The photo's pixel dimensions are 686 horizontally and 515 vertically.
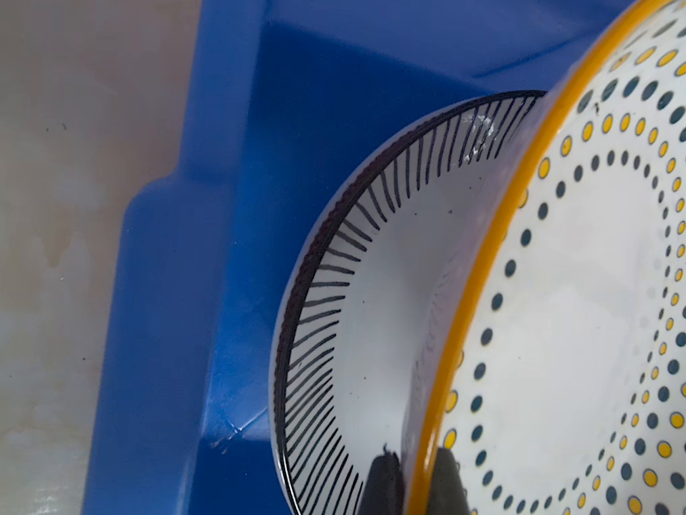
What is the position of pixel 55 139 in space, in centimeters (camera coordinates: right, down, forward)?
(-9.9, -4.0, 17.3)

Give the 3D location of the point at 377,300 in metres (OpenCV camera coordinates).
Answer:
(0.014, 0.015, 0.172)

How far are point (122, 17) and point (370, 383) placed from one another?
6.08 inches

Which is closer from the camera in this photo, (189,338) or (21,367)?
(189,338)

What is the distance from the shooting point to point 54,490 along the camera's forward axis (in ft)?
0.636

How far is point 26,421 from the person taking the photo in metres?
0.187

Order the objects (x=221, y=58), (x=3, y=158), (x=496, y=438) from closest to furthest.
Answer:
(x=221, y=58), (x=496, y=438), (x=3, y=158)

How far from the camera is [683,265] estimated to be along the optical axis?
0.593 feet

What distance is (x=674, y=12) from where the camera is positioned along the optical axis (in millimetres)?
104

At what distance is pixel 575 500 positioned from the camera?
0.175m

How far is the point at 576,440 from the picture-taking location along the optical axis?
0.170 metres

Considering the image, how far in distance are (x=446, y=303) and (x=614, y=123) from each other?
0.323 feet

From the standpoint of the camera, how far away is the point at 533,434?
0.504ft

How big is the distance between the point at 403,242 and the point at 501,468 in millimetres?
79

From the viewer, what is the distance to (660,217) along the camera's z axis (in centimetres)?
16.7

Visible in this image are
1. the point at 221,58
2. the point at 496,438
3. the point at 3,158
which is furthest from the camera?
the point at 3,158

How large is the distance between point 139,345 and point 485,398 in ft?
0.307

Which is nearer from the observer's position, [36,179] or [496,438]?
[496,438]

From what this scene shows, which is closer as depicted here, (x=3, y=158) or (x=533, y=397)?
(x=533, y=397)

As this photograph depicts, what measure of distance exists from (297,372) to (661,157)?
0.490ft

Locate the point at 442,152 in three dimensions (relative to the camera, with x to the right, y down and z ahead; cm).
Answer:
(3.7, -3.6, 16.0)

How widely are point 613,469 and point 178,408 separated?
17.8 cm

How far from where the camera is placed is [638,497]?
0.183 metres
